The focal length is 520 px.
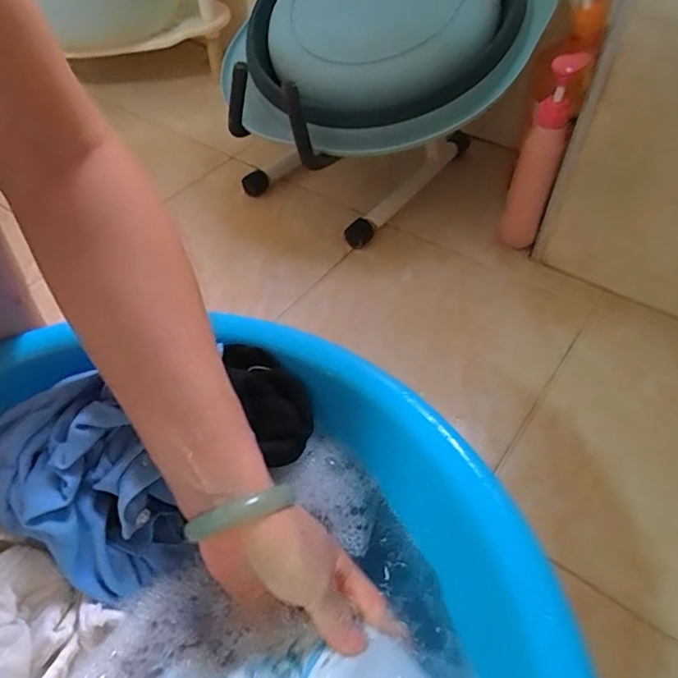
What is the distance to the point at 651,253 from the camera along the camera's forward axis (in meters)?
0.60

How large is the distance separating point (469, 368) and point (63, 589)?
417mm

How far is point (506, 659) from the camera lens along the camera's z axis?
294 mm

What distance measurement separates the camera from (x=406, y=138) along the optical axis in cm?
57.3

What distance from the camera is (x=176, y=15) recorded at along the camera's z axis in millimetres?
954

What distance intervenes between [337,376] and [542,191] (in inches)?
17.55

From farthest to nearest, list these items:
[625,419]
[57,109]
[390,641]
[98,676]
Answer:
[625,419] > [390,641] > [98,676] > [57,109]

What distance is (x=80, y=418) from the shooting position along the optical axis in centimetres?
30.4

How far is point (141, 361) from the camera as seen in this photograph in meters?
0.28

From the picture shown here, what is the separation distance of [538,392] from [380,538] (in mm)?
264

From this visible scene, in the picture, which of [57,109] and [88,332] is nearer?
[57,109]

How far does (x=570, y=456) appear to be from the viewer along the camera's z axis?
49.4 centimetres

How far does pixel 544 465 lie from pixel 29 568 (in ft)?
1.37

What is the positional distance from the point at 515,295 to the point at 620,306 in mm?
124

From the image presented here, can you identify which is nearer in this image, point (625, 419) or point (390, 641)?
point (390, 641)

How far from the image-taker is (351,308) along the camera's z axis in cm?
64.3

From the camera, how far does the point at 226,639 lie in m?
0.32

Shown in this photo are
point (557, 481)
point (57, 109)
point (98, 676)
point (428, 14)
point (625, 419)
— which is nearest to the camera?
point (57, 109)

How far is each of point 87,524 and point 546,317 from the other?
0.51 metres

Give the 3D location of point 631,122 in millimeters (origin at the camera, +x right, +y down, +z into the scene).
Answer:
(301, -223, 534)

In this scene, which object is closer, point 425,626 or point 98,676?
point 98,676

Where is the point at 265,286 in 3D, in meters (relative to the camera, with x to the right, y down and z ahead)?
(-0.091, -0.065, 0.646)

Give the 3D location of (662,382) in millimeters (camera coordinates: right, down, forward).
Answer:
(344, 47, 551)
